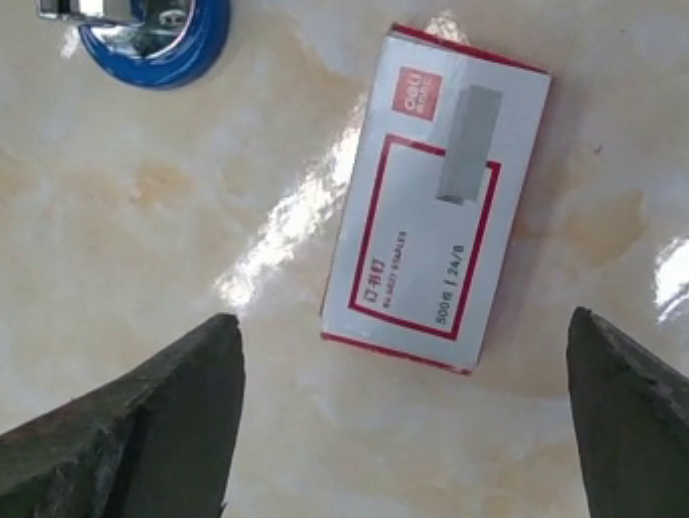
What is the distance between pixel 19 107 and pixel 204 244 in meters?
0.060

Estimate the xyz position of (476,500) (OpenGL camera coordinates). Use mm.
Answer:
(34, -62, -204)

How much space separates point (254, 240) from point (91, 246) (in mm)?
45

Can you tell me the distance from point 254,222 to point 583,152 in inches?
3.25

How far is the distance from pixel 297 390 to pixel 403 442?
0.101ft

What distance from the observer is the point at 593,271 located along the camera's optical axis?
18.3cm

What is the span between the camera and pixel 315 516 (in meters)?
0.217

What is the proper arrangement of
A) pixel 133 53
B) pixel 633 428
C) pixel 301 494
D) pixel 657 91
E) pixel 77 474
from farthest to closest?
pixel 301 494, pixel 133 53, pixel 657 91, pixel 633 428, pixel 77 474

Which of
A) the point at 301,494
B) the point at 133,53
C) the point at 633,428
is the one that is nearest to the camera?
the point at 633,428

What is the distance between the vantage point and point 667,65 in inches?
6.63

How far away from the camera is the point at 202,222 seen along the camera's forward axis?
0.205 m

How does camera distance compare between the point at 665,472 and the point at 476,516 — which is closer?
the point at 665,472

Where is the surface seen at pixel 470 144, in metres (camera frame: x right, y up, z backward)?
(0.029, 0.026, -0.177)

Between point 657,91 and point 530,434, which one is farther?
point 530,434

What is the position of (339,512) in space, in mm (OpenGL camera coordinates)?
(-1, -68, -214)

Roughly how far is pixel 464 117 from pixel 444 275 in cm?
3.6

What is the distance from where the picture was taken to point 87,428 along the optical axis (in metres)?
0.094

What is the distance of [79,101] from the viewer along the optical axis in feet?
0.677

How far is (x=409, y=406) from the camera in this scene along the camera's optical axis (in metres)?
0.203

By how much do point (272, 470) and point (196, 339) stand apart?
0.098m

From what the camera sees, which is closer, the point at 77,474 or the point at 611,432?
the point at 77,474

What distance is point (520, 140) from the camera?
6.89 inches

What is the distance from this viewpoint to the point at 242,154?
0.199 m
